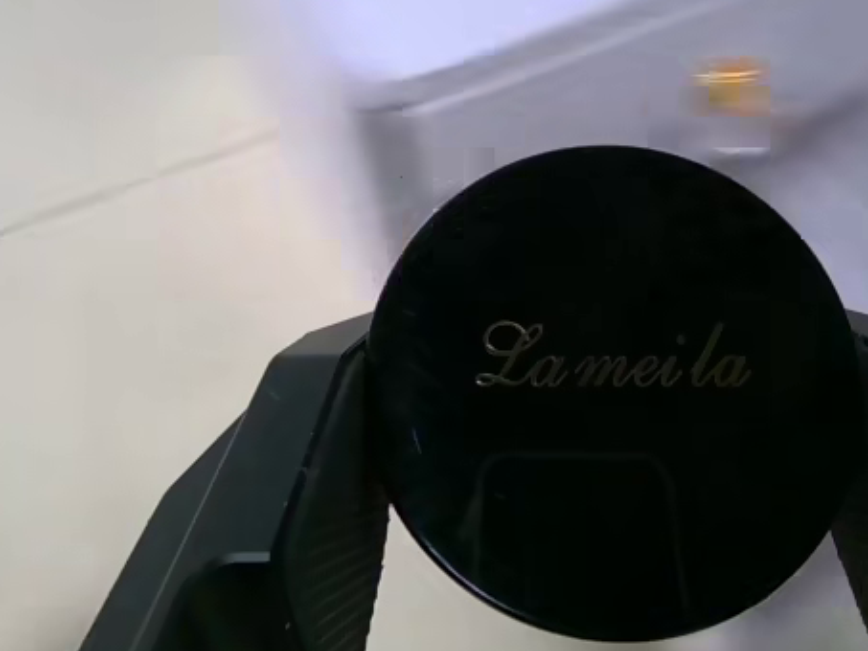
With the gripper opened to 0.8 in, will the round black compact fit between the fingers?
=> No.
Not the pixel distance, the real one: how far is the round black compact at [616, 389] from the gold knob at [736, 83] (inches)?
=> ~4.7 in
